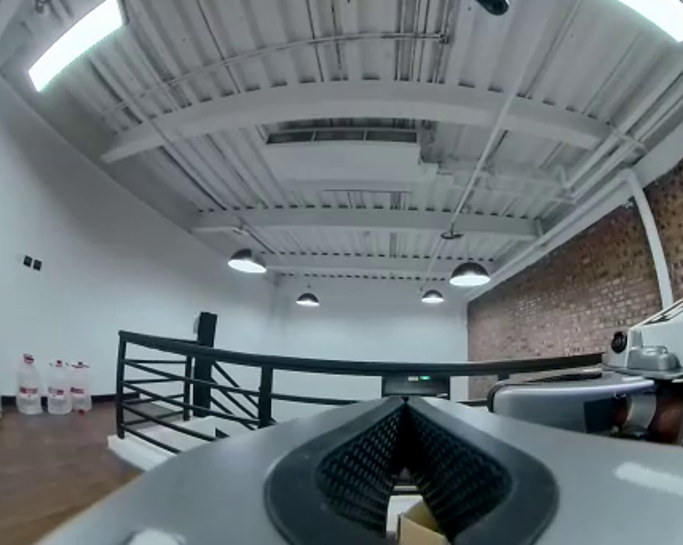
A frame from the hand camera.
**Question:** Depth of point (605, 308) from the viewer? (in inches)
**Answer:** 63

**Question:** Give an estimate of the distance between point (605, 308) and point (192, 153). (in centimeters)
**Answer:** 501

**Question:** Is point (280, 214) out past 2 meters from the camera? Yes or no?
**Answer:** Yes.

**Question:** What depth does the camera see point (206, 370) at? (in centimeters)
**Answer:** 256

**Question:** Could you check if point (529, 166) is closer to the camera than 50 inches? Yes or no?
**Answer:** No.

